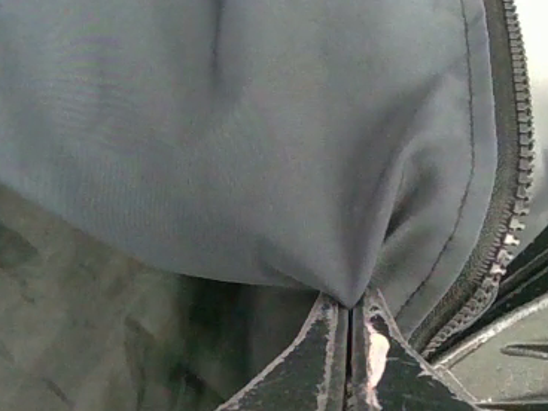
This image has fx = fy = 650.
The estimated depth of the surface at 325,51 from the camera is 16.0cm.
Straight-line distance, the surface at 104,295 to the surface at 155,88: 14.2cm.
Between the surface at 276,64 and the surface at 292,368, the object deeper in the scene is the surface at 276,64.
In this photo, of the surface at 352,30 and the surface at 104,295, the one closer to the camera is the surface at 352,30.
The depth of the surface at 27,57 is 17.3cm.
